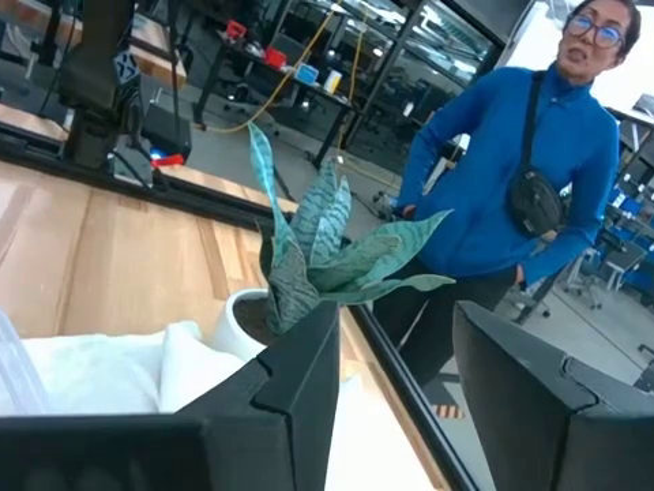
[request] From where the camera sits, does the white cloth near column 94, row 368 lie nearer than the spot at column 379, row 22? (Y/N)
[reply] Y
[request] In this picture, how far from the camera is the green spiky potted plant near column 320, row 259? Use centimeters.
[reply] 37.3 centimetres
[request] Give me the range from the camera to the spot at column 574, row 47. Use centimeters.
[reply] 95.7 centimetres
